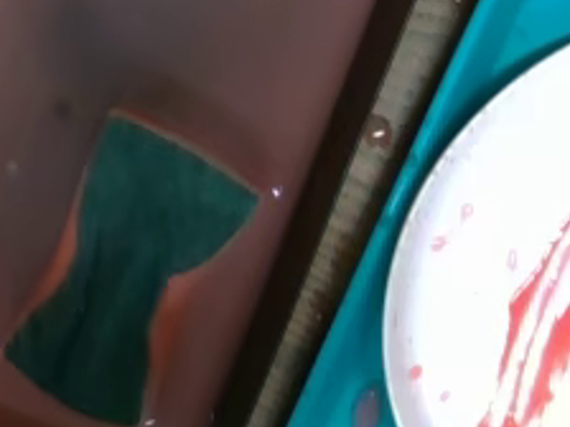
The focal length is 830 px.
<question>What distance separates the spot at pixel <451, 148> from the camera?
A: 134 mm
B: 265 mm</question>
<answer>B</answer>
<question>How long would a straight line from the spot at pixel <171, 138> to the spot at pixel <553, 92> be?
A: 114 mm
B: 228 mm
C: 459 mm
D: 57 mm</question>
<answer>A</answer>
<question>what depth is the spot at pixel <176, 341> at
A: 73 mm
B: 535 mm
C: 141 mm
D: 275 mm</question>
<answer>D</answer>
